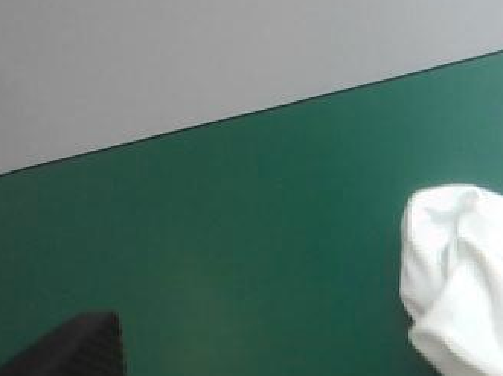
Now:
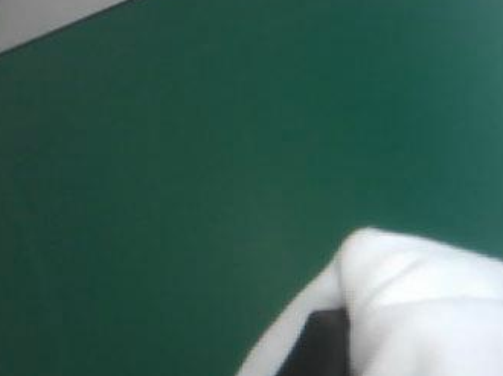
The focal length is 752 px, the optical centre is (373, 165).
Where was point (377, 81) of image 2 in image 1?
[357, 239]
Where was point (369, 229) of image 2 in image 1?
hidden
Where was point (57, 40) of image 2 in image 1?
[83, 166]
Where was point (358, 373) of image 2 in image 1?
moved
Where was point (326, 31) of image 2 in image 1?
[319, 191]
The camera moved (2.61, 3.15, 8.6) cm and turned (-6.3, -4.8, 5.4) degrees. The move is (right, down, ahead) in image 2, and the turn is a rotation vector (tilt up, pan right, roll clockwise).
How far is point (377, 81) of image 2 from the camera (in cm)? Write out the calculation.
Same point in image 1: (357, 239)
Lens distortion: small
With the camera's turn undone = (357, 239) rotated by (6.3, 4.8, -5.4) degrees = (423, 154)
Parallax in y = 154 − 81 = 73 px
Pixels from centre = 154 − 165 = -11 px
Depth = (focal length × move down − pixels from centre × move ahead) / parallax = (752 × 3.15 − (-11) × 8.6) / 73 = (2368.8 − (-94.6)) / 73 = 2463.4 / 73 = 33.7 cm
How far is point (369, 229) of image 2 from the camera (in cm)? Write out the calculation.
Same point in image 1: hidden, so can't triangulate
Estimated depth ≈ 29.9 cm
